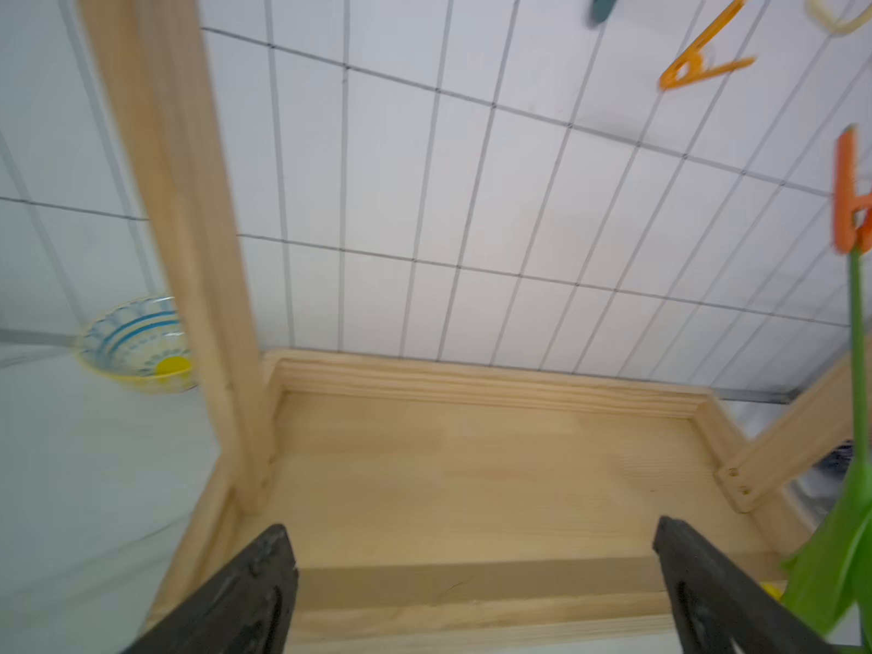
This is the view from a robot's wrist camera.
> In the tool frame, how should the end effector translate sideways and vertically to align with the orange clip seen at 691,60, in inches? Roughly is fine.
right by 8, then up by 5
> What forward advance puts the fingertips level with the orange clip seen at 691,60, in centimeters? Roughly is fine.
32
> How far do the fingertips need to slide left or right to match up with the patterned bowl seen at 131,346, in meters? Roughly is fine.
left by 0.32
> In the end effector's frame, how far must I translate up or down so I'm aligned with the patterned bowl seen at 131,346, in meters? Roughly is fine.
down by 0.09
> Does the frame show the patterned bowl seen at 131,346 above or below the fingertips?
above
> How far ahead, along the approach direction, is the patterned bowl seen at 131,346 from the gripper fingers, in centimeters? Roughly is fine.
24
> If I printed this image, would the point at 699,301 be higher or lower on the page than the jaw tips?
higher
